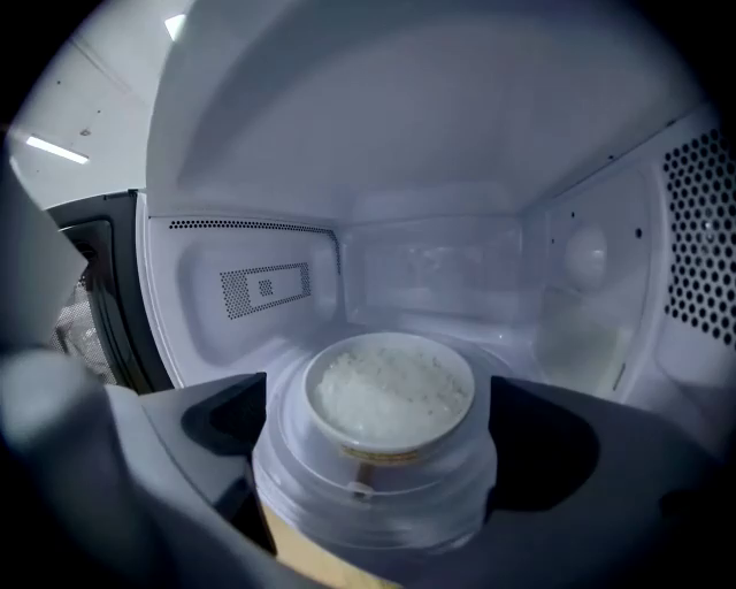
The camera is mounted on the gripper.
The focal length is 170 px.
How far is the spot at pixel (520,281) to the back wall at (437,266)? A rough figure will do.

The distance is about 5 inches.

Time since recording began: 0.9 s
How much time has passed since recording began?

0.9 s have passed since recording began.

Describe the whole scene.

A wide-angle view looks into the pale interior of a microwave, where a bowl of white, rice-like food sits on a clear turntable. Dark-tipped gripper jaws reach in from both sides at the bottom. The open door is on the left, with a white ceiling and bright lights above it.

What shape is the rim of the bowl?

The rim of the bowl is round.

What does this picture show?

A gripper is at the opening of a microwave, with a bowl of what looks like white rice between its jaws.

